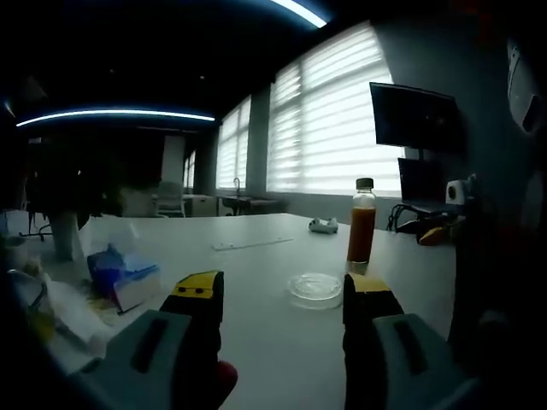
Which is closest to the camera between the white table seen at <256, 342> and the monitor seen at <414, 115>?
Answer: white table
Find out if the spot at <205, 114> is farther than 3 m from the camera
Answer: yep
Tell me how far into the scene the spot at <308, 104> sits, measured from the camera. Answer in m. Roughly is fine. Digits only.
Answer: 1.9
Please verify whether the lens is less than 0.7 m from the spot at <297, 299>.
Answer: yep
